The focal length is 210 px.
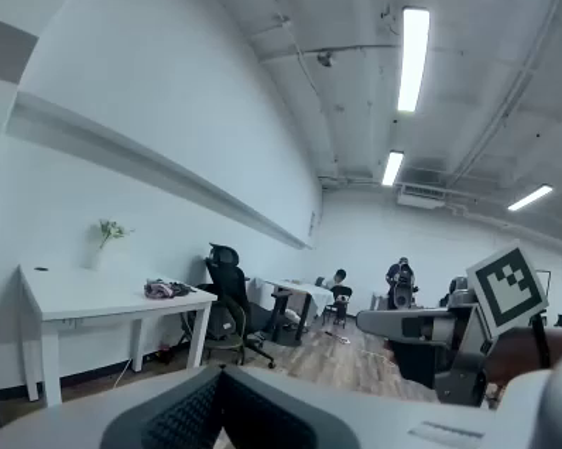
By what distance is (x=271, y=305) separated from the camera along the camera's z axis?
3.376 m

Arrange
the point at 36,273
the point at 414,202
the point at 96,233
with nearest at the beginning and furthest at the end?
the point at 36,273
the point at 96,233
the point at 414,202

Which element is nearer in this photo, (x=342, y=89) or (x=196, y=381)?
(x=196, y=381)

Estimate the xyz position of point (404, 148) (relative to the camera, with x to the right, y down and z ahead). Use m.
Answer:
(2.275, -1.393, 3.839)

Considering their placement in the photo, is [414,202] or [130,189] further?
[414,202]

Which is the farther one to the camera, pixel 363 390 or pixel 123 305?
pixel 363 390

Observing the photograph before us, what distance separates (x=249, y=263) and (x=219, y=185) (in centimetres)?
122.3

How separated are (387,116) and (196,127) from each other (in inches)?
118.89

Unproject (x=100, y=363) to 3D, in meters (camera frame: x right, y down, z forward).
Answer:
(-1.080, 0.858, 0.827)

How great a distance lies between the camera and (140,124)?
3.095 feet

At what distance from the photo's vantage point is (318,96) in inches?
103.43

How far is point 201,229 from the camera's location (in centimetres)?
170.8

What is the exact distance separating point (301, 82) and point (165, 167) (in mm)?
2051

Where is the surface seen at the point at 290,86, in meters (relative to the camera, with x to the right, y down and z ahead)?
(0.187, -1.742, 2.600)

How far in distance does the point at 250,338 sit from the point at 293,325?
1186mm

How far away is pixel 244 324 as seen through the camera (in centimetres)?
149.0

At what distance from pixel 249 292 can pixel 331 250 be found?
306.5cm

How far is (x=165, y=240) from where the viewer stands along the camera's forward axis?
1350 mm

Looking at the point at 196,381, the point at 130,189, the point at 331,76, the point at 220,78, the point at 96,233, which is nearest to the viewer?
the point at 196,381

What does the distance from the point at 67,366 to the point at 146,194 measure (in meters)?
1.178

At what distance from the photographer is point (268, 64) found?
2.251 metres

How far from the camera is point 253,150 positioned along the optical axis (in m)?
2.142

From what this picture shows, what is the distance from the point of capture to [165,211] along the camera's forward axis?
134.0 centimetres
